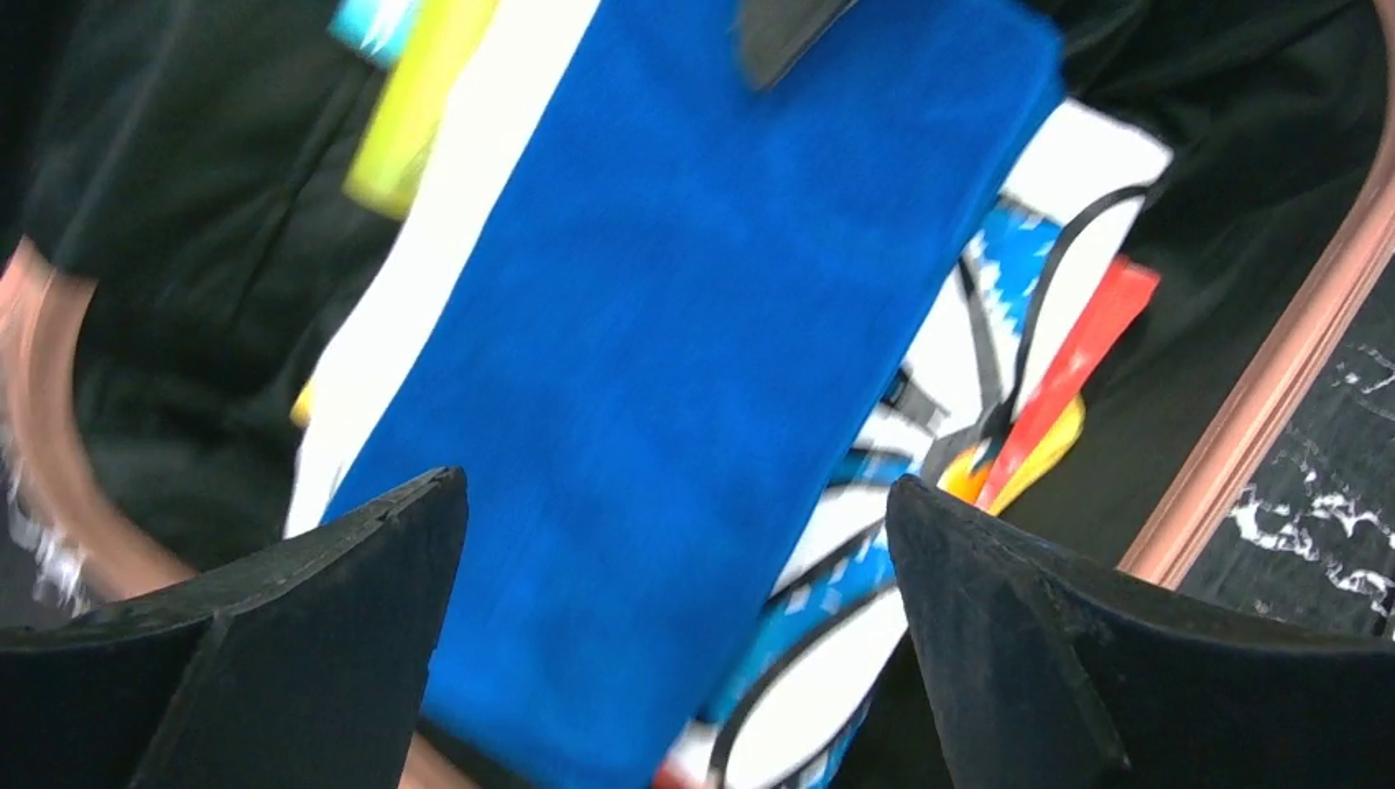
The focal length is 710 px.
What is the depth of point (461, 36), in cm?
27.2
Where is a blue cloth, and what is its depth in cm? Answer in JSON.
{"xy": [729, 229], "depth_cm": 23.6}
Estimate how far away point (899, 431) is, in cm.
22.8
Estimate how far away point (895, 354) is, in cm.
22.6
